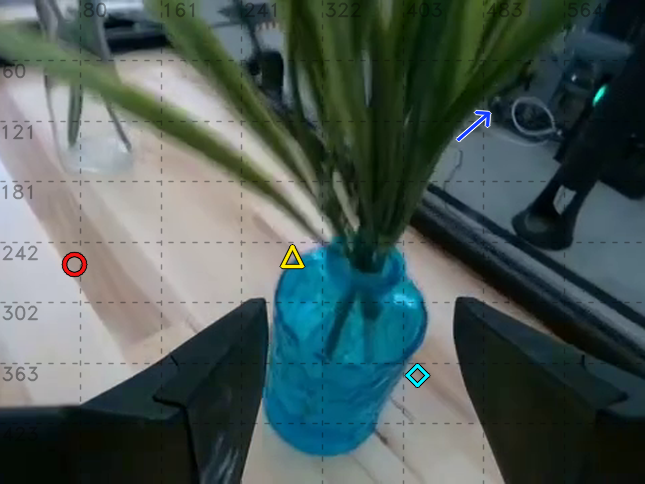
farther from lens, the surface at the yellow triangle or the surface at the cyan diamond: The surface at the yellow triangle.
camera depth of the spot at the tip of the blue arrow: 112.0 inches.
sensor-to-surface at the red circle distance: 10.9 inches.
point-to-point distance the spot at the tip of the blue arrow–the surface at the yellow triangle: 113.8 inches.
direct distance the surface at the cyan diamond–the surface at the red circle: 8.9 inches.
